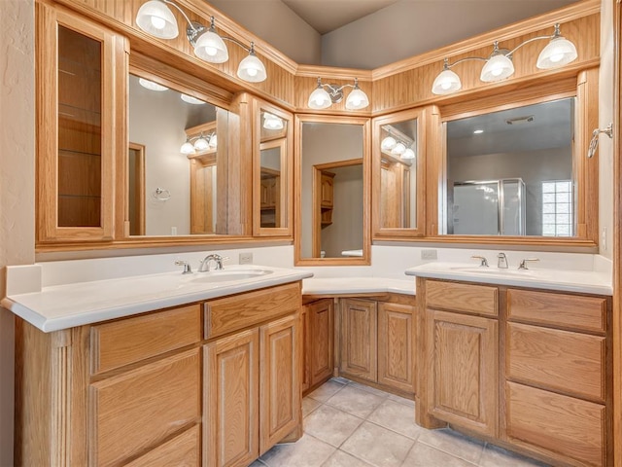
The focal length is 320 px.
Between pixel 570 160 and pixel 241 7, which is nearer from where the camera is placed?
pixel 570 160

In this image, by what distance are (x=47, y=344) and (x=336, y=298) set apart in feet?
5.77

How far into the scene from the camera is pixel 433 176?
2.49 m

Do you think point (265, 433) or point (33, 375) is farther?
point (265, 433)

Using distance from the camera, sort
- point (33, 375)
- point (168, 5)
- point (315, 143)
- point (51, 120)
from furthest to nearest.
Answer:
point (315, 143)
point (168, 5)
point (51, 120)
point (33, 375)

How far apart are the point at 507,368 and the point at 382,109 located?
2032 mm

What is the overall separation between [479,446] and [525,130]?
6.56 ft

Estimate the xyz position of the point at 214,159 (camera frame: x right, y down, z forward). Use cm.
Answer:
(-65, -50, 219)

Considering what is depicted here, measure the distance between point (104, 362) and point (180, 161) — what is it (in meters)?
1.28

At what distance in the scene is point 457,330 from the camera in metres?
1.83

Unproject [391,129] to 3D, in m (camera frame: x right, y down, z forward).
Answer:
(0.66, -0.86, 2.68)

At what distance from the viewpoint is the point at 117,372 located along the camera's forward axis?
1055 mm

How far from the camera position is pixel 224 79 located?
2.08m

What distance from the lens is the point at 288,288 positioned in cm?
172

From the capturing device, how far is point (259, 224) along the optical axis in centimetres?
234

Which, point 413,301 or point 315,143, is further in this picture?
point 315,143

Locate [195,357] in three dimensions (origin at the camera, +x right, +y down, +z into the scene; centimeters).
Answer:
(-46, 49, 129)

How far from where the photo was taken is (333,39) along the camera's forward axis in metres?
3.16

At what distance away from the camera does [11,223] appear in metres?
1.24

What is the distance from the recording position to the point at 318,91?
245 centimetres

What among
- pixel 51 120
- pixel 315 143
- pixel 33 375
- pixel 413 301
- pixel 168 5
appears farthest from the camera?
pixel 315 143

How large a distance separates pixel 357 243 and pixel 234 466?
1.77 m

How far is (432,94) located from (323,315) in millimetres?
1853
